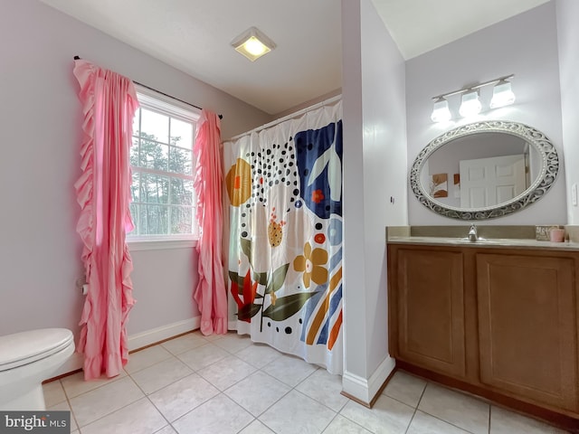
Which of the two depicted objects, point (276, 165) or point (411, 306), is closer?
point (411, 306)

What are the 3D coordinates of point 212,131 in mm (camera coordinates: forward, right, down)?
(2342, -774, -855)

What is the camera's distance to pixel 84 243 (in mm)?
1637

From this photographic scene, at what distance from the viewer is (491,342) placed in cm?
129

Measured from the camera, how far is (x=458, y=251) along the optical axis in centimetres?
142

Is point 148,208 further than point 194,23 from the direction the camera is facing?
Yes

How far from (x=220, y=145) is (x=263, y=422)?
2.32 meters

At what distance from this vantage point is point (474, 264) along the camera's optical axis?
4.46ft

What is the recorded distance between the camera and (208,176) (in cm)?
228

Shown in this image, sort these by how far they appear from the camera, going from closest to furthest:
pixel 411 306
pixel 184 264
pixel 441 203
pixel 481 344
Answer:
pixel 481 344 < pixel 411 306 < pixel 441 203 < pixel 184 264

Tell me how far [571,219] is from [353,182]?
1.31 metres

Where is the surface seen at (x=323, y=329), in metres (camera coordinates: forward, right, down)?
(1.73, 0.25, 0.83)

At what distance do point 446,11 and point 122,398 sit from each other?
10.7 ft

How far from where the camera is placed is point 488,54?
1756 mm

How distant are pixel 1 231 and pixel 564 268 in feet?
10.1

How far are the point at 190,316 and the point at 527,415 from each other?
2.49 metres

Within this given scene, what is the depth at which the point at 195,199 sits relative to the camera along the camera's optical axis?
7.59 ft

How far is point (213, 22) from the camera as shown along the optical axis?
1.74 m

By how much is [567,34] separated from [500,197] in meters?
0.99

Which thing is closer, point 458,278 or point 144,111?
point 458,278

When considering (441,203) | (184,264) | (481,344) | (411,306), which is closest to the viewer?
(481,344)

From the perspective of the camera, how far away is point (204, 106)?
8.03 ft

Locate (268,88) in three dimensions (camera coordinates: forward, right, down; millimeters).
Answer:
(2592, -235, -1428)
